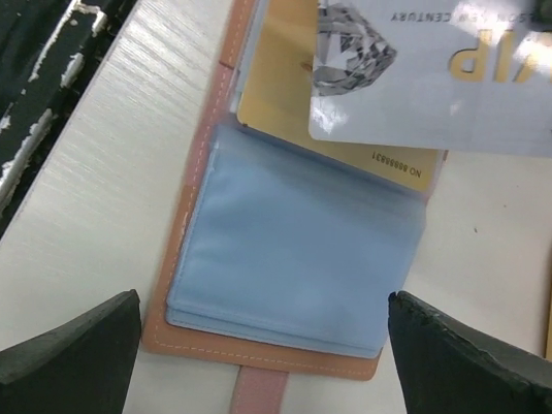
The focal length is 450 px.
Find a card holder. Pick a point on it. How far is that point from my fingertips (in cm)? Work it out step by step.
Where the fingertips would meet: at (262, 299), depth ≈ 15.0 cm
Card holder: at (303, 232), depth ≈ 16.6 cm
Ahead = object depth − fingertip depth = 16.6 − 15.0 = 1.6 cm
Right of the fingertips ≈ 1.5 cm
Down from the fingertips ≈ -2.3 cm
Straight-line distance = √(ahead² + right² + down²) = √(1.6² + 1.5² + (-2.3)²) = 3.2 cm
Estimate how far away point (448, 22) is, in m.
0.111
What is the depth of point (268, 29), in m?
0.152
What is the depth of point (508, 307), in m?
0.227
